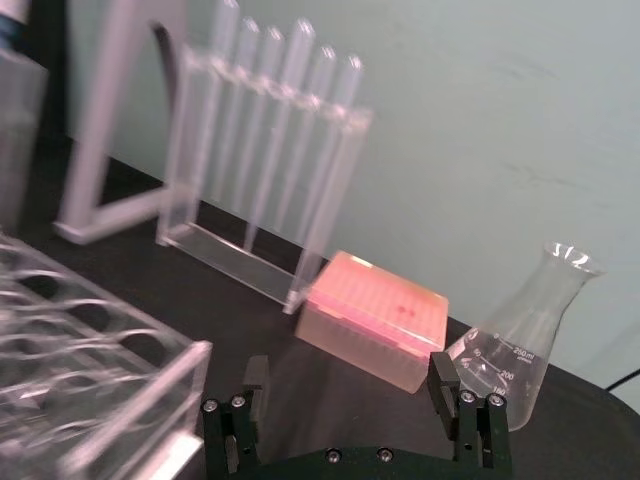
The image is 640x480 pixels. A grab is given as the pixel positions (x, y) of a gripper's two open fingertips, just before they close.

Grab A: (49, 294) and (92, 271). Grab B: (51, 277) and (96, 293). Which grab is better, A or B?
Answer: A

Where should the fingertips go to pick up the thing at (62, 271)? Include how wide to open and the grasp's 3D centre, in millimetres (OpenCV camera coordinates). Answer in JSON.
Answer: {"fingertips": [[43, 292], [86, 270]], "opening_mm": 39, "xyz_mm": [-203, 32, 312]}

